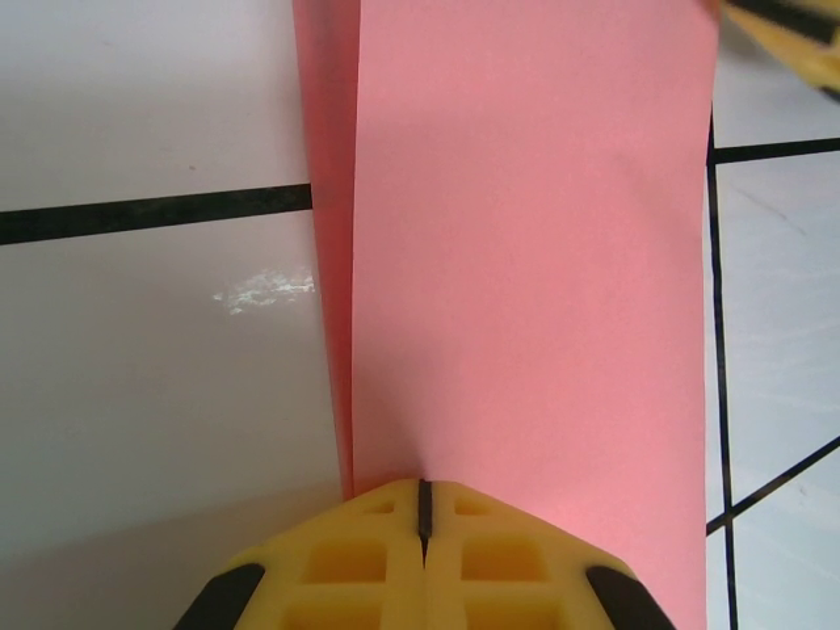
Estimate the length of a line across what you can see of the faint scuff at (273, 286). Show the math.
Actual span ≈ 1.5 cm
Edge pixels: (216, 300), (312, 277)
Apparent span = √((312 - 216)² + (300 - 277)²) = 99 px
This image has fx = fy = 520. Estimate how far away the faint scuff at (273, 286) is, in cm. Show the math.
Distance from the camera = focal length · actual span / apparent span = 520 · 1.5 / 99 = 7.9 cm
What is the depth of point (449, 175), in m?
0.092
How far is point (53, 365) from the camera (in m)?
0.067
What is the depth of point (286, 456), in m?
0.083
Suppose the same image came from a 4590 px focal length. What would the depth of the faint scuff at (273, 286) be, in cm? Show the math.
Distance from the camera = focal length · actual span / apparent span = 4590 · 1.5 / 99 = 69.5 cm
